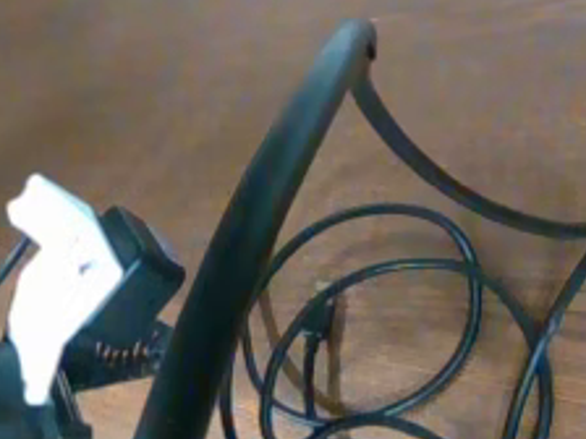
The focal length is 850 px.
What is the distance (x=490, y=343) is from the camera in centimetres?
42.4

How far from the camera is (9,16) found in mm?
875

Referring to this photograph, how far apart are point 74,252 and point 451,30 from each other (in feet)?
0.945

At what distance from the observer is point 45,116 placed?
2.479 feet

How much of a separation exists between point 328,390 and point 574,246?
0.143 metres

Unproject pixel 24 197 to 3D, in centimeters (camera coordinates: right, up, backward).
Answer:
(-10.4, 0.9, -31.9)

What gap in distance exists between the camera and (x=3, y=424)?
0.316m

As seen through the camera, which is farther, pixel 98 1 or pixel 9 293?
pixel 98 1

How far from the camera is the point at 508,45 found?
0.481 m

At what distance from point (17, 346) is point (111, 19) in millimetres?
474

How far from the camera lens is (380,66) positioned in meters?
0.531

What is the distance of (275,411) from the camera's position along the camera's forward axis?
48.2 cm

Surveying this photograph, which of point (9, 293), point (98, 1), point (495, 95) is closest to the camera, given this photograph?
point (495, 95)

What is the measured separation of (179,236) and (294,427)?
172 millimetres

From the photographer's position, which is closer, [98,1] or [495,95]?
[495,95]

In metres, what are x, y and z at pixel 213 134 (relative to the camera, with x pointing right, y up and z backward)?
(-0.058, 0.060, -0.602)

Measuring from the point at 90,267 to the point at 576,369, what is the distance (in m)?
0.221

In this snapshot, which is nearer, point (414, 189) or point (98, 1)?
point (414, 189)

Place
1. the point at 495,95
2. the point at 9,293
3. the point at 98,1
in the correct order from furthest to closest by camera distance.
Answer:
the point at 98,1 > the point at 9,293 > the point at 495,95

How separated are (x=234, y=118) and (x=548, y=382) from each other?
28.6 centimetres

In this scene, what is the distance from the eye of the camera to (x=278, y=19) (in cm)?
60.6

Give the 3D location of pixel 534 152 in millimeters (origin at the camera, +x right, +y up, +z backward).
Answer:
(116, 33, -448)

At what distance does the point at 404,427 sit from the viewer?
428mm
